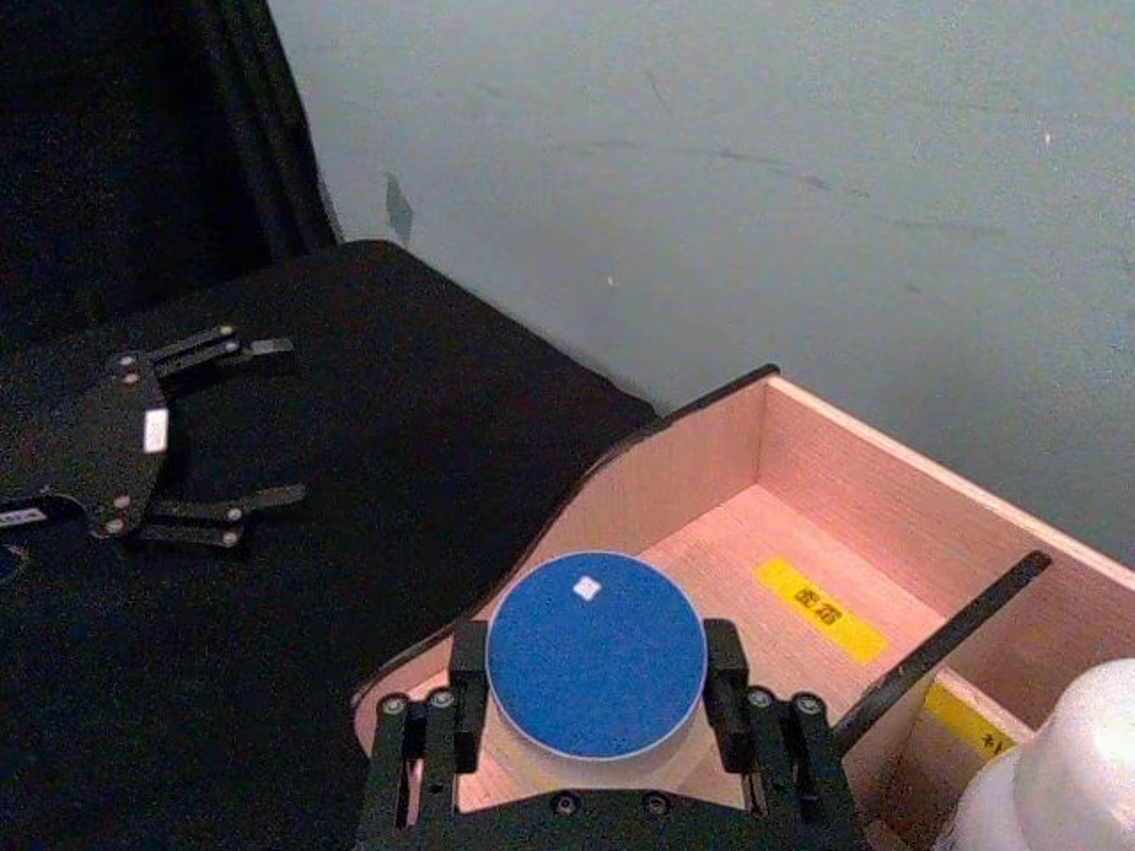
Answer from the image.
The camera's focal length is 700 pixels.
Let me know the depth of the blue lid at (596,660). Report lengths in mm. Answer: Looks like 148 millimeters.
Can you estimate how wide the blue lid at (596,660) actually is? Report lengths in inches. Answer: Looks like 1.8 inches.
